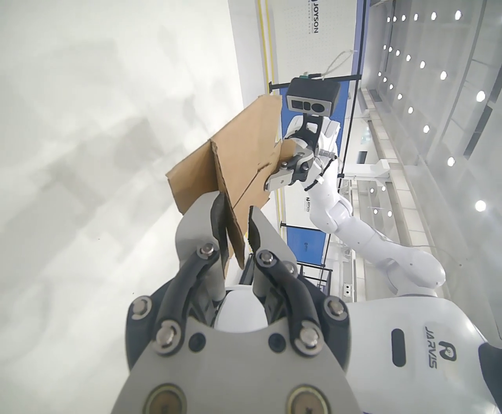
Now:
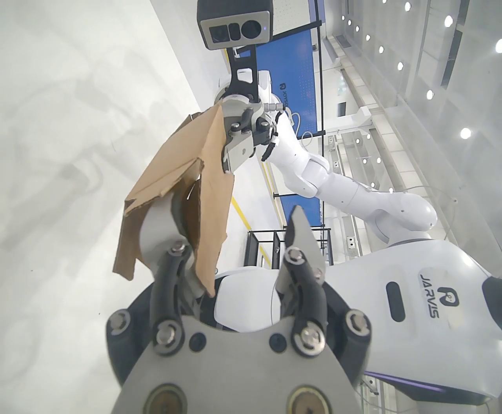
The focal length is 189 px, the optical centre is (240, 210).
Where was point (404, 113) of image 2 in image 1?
[422, 174]
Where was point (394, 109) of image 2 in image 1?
[413, 168]
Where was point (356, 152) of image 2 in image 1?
[369, 201]
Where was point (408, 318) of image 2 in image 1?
[409, 364]
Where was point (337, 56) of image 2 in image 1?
[367, 107]
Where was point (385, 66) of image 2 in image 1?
[412, 126]
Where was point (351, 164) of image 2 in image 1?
[361, 211]
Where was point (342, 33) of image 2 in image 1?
[376, 87]
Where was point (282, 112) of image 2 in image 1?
[334, 159]
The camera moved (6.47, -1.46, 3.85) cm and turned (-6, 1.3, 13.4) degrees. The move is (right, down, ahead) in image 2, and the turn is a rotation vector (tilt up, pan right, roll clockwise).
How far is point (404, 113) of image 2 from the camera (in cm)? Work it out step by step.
In image 1: (422, 174)
Lens distortion: too large to triangulate
Depth by eye ≈ 450.0 cm
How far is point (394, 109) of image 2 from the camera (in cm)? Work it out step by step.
In image 1: (413, 168)
Lens distortion: too large to triangulate
Depth by eye ≈ 468.2 cm
